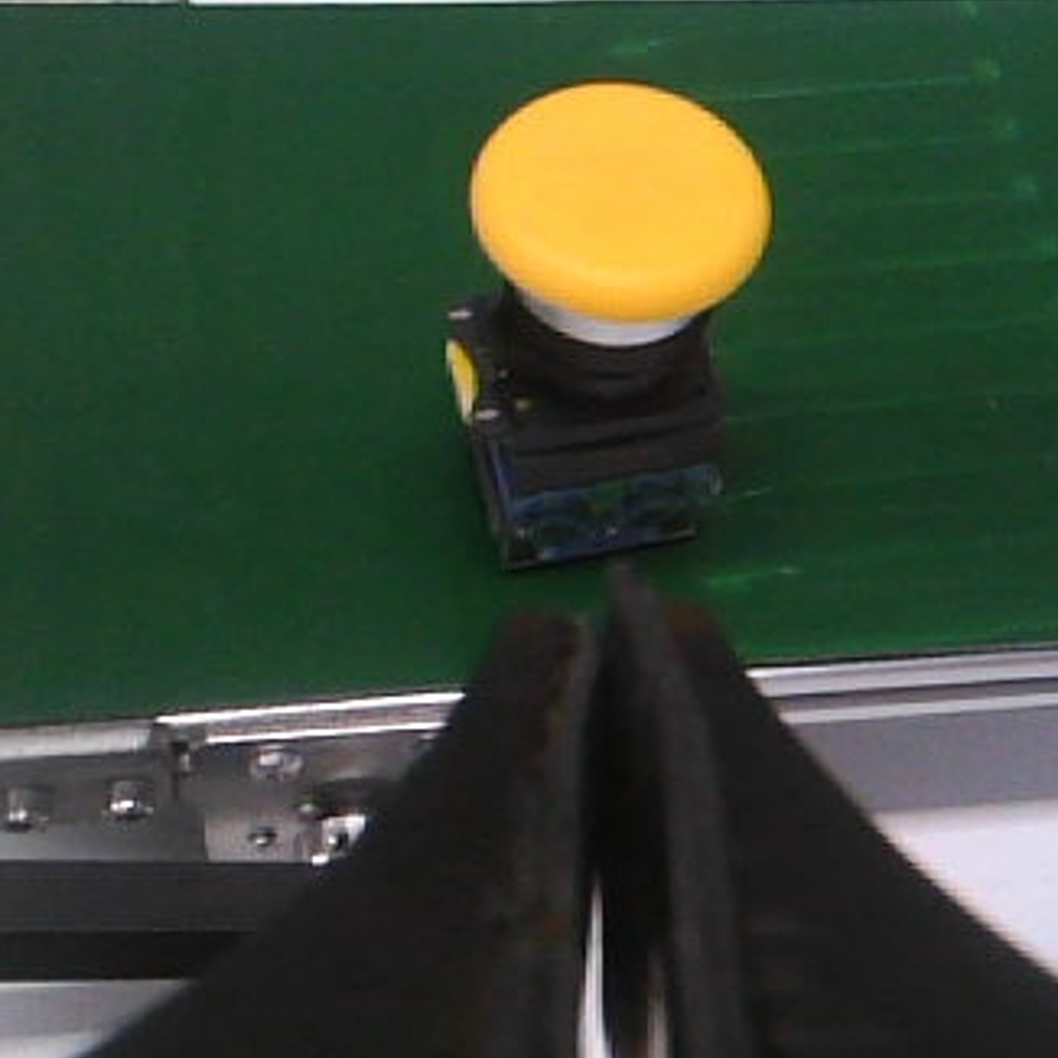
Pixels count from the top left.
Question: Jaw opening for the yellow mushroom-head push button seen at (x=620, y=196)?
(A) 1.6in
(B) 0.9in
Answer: (A) 1.6in

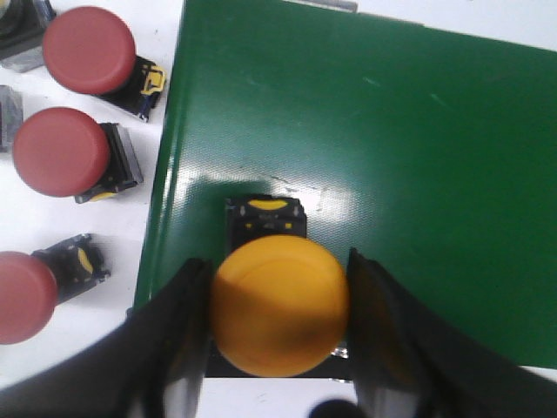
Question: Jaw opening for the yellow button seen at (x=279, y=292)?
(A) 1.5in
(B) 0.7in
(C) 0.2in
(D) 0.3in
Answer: (A) 1.5in

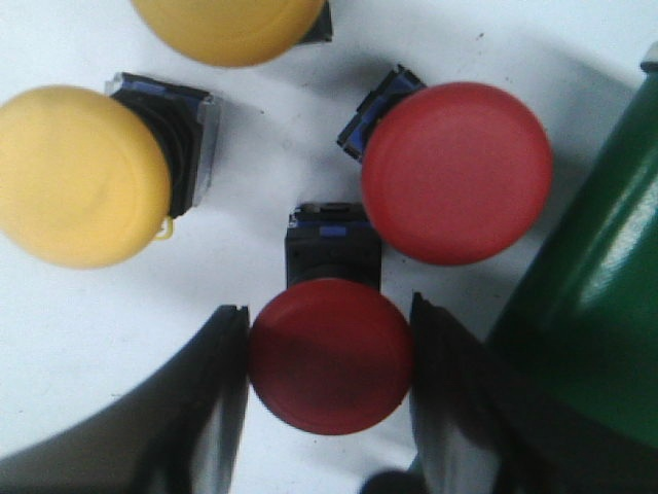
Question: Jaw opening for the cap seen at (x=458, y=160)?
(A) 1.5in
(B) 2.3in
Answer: (A) 1.5in

